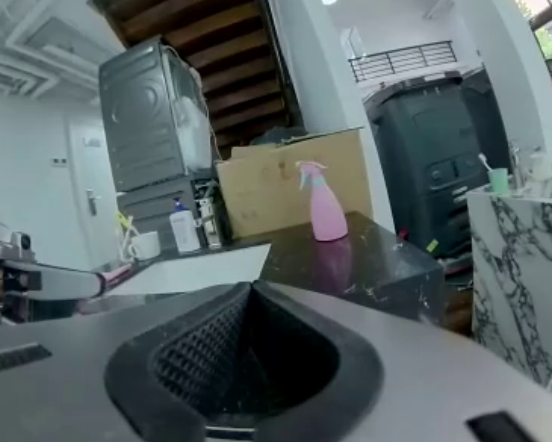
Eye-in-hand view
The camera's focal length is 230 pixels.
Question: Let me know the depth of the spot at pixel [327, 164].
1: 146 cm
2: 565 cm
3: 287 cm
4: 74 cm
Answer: 4

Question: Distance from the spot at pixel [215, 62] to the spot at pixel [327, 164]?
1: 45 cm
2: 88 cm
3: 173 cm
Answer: 3

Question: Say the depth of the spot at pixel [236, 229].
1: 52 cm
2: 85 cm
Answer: 2

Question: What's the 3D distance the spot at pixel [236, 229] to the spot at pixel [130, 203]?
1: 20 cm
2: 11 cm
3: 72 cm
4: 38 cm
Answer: 3

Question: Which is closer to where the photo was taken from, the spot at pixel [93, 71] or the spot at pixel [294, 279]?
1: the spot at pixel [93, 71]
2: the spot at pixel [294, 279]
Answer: 2

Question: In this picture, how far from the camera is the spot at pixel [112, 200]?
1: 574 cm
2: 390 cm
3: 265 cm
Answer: 3

